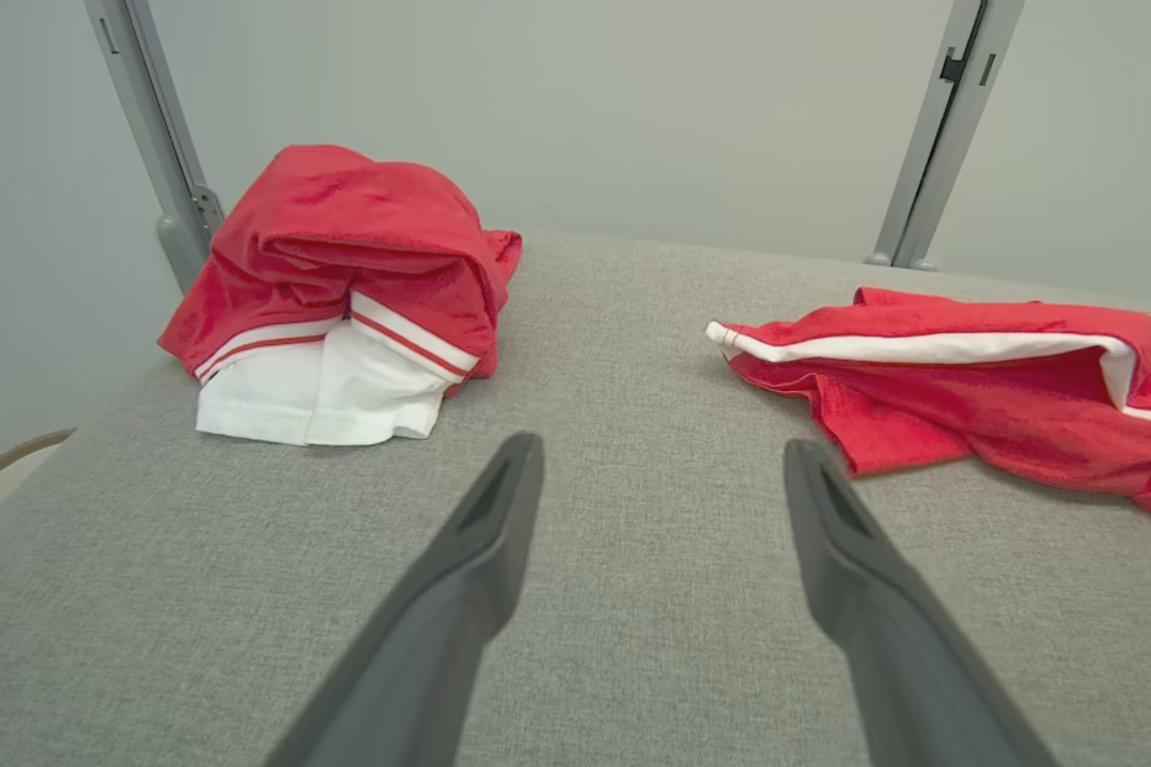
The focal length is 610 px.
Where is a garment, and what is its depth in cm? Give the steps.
Location: (1103, 398)
Opposite edges: (1036, 480), (1063, 306)
Span in the image = √((1063 - 1036)² + (480 - 306)²) = 176 px
True span ≈ 8.3 cm
Depth = focal length · true span / span in the image = 610 · 8.3 / 176 = 28.8 cm
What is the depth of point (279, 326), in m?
0.31
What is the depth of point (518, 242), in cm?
47.4
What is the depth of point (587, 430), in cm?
30.8
